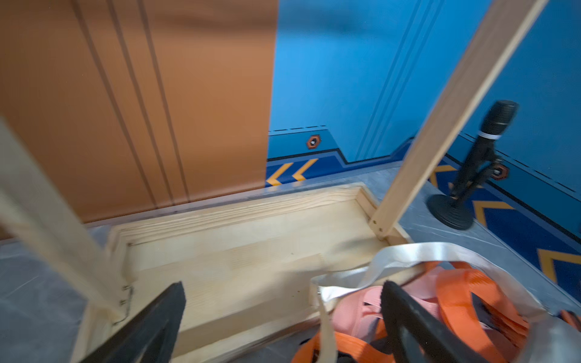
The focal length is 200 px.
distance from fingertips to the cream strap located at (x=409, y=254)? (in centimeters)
Around 37.4 centimeters, I'd say.
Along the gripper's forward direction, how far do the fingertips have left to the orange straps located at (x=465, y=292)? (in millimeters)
The orange straps located at (x=465, y=292) is 131 millimeters ahead.
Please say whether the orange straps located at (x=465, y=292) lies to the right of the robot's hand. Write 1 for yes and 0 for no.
1
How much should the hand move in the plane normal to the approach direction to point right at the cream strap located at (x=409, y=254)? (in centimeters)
To center the cream strap located at (x=409, y=254) on the tool axis, the gripper moves 23.2 centimeters to the right and 20.1 centimeters down.
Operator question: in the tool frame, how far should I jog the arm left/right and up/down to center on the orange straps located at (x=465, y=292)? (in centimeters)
The sideways and vertical offset from the gripper's axis to the orange straps located at (x=465, y=292) is 26.3 centimeters to the right and 18.4 centimeters down.
